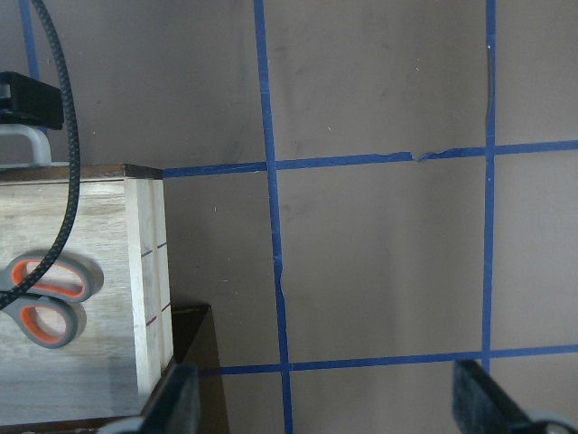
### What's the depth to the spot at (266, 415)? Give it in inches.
20.3 inches

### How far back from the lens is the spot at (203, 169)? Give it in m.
0.459 meters

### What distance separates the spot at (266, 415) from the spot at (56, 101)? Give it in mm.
413 millimeters

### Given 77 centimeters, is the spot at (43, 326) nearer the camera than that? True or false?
true

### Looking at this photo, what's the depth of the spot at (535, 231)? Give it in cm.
47.1 centimeters

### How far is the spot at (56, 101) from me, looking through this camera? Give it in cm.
32.7 centimeters

